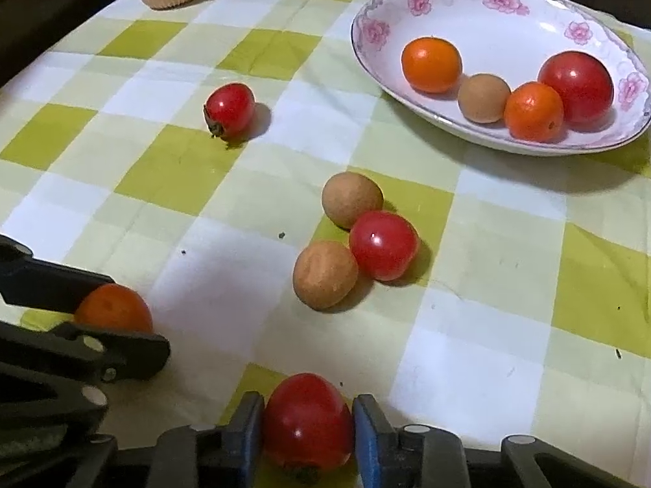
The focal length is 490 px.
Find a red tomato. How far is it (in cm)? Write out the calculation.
Position in the image: (306, 419)
Edge pixels: (308, 372), (308, 476)
Span in the image = 476 - 372 = 104 px
Physical span ~ 3.0 cm
Distance from the camera = focal length * physical span / span in the image = 490 * 3.0 / 104 = 14.1 cm
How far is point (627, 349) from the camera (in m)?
0.175
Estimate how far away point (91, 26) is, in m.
0.345
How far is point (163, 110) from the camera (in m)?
0.274
